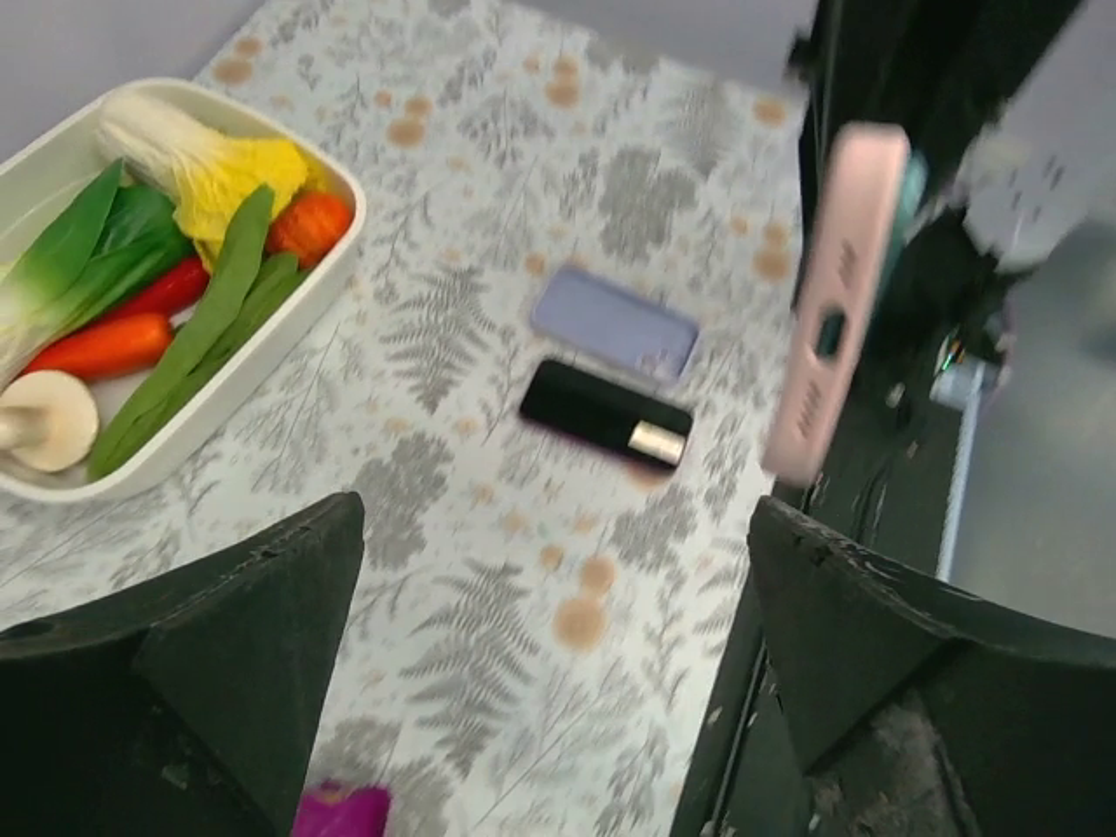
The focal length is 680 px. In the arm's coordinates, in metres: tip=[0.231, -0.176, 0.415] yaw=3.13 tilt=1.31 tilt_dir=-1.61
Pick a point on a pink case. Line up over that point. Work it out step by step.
Pink case: at (869, 156)
Going straight down, the gripper lands at: (514, 679)
Offset right in the picture ~ 0.053 m
Offset up in the picture ~ 0.052 m
Picture right, in the arm's axes = (cos(yaw), sin(yaw)) = (cos(3.13), sin(3.13)) = (-1.000, 0.012)
Picture up, in the arm's axes = (-sin(yaw), cos(yaw)) = (-0.012, -1.000)
Move = offset right * picture right + offset up * picture up = 0.053 * (-1.000, 0.012) + 0.052 * (-0.012, -1.000) = (-0.054, -0.051) m
Goal = tip + move = (0.231, -0.176) + (-0.054, -0.051) = (0.177, -0.227) m
Distance to move = sqrt((-0.054)**2 + (-0.051)**2) = 0.074 m
Lined up to begin with (within 0.02 m)? 0.074 >= 0.02, so no
